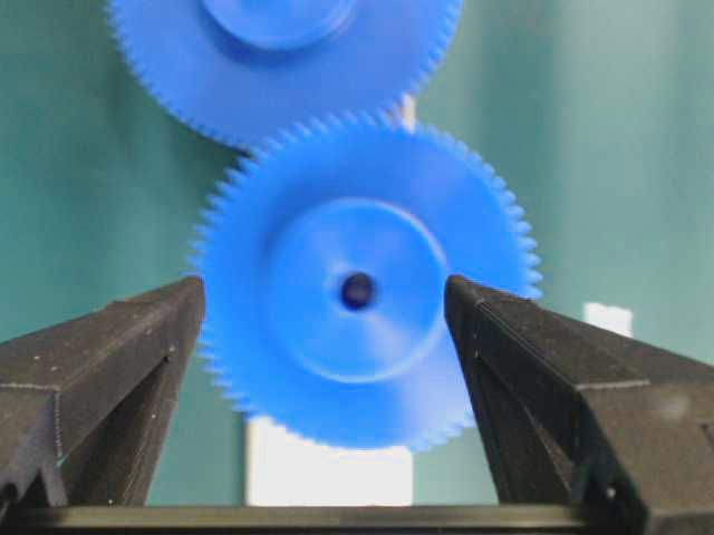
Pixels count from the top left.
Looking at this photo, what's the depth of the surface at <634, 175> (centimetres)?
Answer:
Depth: 25.7 centimetres.
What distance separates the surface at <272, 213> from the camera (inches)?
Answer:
It's 8.2 inches away.
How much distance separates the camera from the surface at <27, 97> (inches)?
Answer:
Estimated at 10.4 inches.
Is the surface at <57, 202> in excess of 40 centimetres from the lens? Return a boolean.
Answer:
False
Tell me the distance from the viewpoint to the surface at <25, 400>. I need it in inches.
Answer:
3.7 inches from the camera.
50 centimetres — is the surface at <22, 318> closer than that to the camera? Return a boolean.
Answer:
True
